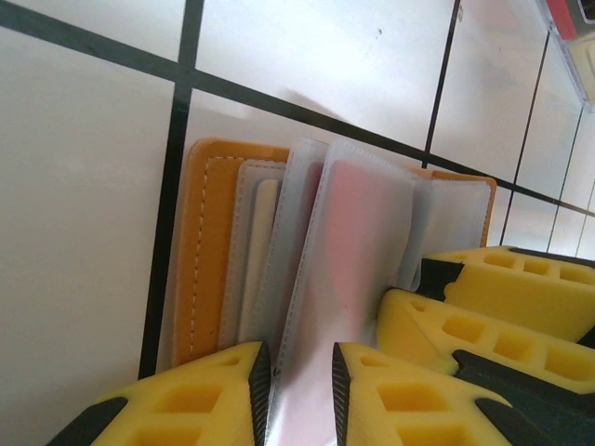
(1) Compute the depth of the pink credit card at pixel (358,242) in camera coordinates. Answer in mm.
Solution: That's 106 millimetres.
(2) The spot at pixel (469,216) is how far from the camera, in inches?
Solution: The spot at pixel (469,216) sits about 6.0 inches away.
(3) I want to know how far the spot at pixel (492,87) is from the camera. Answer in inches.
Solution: About 6.6 inches.
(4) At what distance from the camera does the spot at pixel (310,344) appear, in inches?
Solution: It's 4.0 inches away.
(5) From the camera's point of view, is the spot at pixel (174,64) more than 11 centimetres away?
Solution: no
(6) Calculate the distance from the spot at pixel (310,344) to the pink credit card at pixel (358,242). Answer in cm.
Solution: Around 3.2 centimetres.
